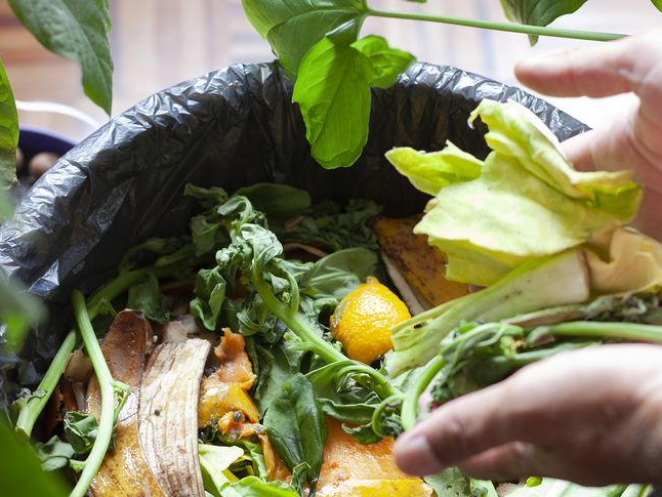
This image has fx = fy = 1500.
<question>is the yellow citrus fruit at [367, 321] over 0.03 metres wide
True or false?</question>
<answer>True</answer>
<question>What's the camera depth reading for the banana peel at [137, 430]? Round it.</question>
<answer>0.87 metres</answer>
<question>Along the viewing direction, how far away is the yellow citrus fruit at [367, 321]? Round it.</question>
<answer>0.91 metres</answer>
